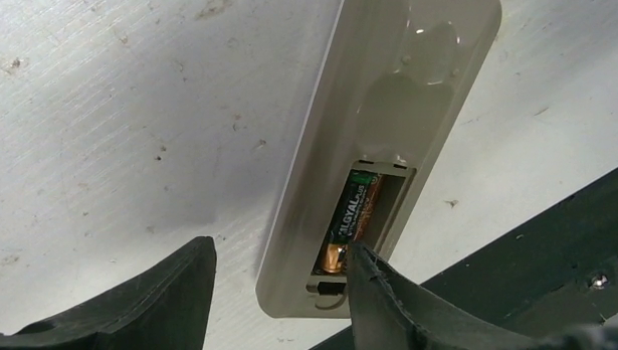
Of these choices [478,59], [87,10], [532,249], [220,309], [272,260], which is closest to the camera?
[87,10]

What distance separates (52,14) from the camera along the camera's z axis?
0.114m

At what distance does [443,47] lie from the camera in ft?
0.416

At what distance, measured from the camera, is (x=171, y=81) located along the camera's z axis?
0.429ft

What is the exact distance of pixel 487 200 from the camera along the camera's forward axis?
195mm

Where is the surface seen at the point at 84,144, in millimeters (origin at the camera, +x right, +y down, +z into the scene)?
(-70, -9, 133)

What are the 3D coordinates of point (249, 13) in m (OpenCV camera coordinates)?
(-0.017, -0.047, 0.128)

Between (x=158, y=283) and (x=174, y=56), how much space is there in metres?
0.067

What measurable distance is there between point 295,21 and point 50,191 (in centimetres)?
9.5

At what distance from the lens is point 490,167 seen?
185 millimetres

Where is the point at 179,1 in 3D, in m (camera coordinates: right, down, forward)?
(-0.036, -0.048, 0.121)

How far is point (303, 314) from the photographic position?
0.168m

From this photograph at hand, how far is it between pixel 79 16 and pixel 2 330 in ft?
0.407

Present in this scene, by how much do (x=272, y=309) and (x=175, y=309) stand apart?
0.236ft

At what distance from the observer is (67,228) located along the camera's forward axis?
14.5 cm

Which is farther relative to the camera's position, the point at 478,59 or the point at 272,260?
the point at 272,260

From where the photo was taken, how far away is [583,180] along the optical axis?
0.205 metres

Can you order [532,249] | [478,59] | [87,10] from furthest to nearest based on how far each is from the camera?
[532,249] > [478,59] > [87,10]

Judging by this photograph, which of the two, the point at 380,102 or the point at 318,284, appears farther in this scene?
the point at 318,284

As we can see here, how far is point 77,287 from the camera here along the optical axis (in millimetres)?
158

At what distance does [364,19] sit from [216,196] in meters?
0.077

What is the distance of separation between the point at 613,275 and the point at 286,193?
21.4 centimetres
